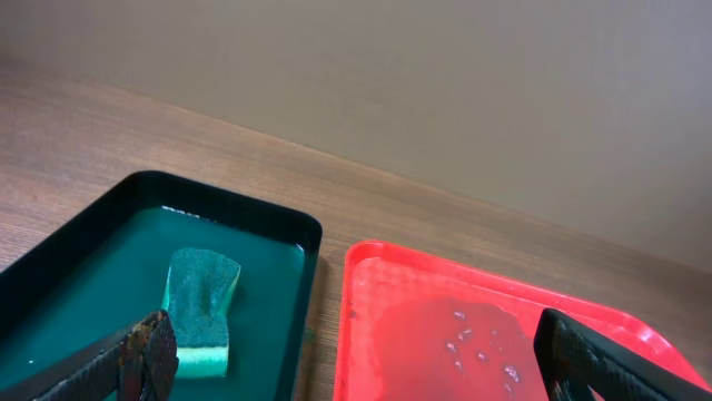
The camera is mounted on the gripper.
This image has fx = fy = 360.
Q: Are my fingertips within 420 mm of the sponge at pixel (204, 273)?
(1) Yes
(2) No
A: (1)
Q: What's the horizontal offset of the dark green tray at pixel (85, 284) from the tool tip in this view?
(1) left 201 mm
(2) right 201 mm
A: (1)
Q: Camera distance of the dark green tray?
(1) 2156 mm
(2) 534 mm
(3) 266 mm
(4) 1073 mm
A: (3)
